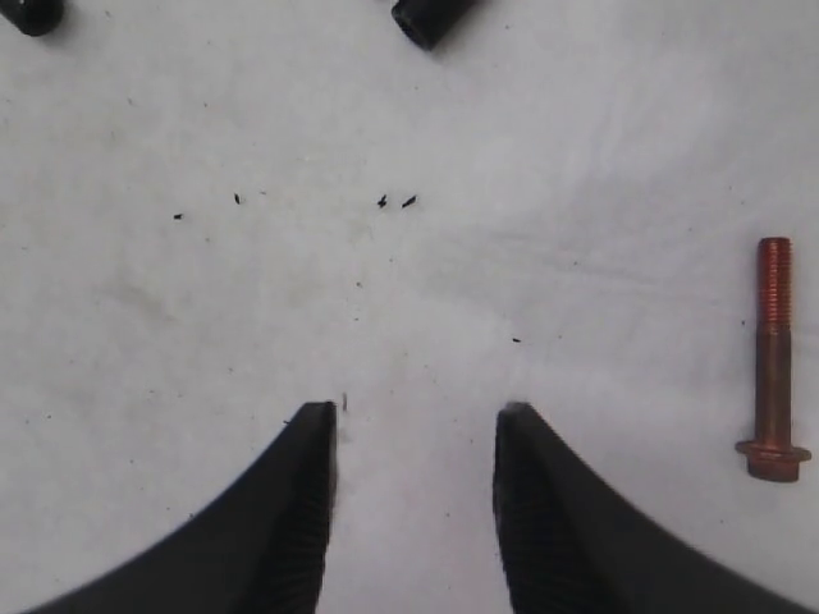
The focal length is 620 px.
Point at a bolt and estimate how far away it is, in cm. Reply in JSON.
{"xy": [771, 360], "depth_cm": 19.7}
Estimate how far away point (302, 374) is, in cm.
21.4
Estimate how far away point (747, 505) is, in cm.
20.5
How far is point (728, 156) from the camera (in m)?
0.20
